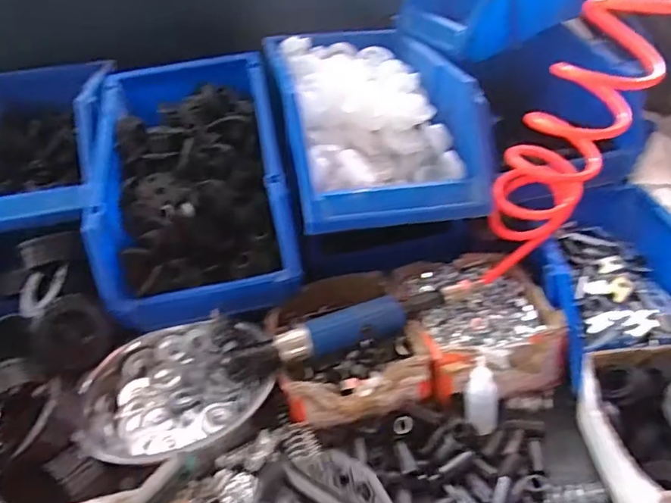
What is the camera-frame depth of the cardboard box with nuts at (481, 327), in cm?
57.5
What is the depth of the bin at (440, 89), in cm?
66.0
